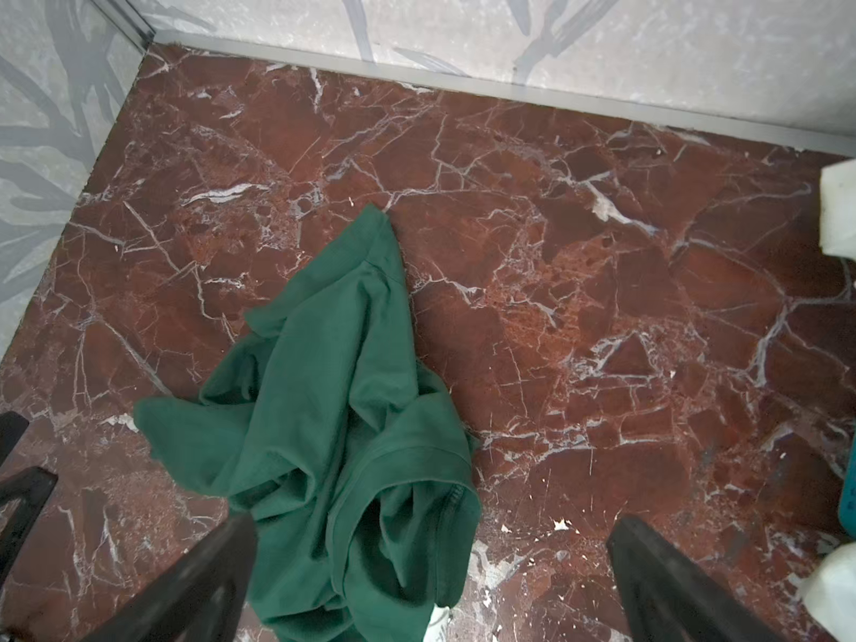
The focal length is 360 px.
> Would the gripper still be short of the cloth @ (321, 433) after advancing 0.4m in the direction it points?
no
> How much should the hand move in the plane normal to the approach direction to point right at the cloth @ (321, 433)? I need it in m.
left by 0.093m, down by 0.143m
